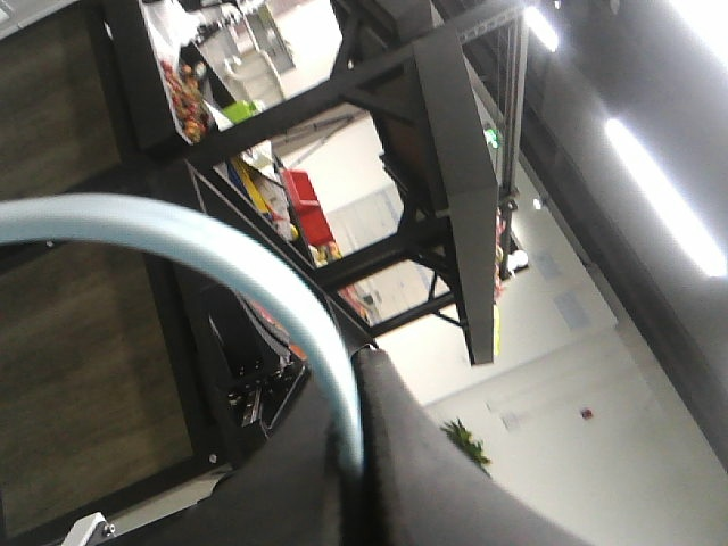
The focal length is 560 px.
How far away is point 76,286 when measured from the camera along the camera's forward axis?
1.32 metres

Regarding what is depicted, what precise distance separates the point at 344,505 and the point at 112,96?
1.54m

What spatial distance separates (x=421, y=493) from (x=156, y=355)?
1240 mm

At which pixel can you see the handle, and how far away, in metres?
(229, 243), 0.073 metres

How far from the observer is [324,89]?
130.6 cm

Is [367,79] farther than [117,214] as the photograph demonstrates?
Yes

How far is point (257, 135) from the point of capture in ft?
4.36

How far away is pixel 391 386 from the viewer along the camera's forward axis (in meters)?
0.10

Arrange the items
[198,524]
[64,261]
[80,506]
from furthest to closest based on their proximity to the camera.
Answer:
[64,261] → [80,506] → [198,524]

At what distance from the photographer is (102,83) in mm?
1472

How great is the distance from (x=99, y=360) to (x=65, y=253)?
0.29 meters

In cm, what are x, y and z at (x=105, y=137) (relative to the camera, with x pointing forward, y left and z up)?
(143.9, 61.8, 29.2)

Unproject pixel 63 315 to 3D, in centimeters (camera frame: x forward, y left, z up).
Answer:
(130.2, 65.5, -14.8)

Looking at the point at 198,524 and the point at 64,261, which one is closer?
the point at 198,524

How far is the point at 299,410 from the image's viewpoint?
9.8cm

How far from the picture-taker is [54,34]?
1.60 m

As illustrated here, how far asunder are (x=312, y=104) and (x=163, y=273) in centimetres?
51.5

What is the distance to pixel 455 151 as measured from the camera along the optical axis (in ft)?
3.74
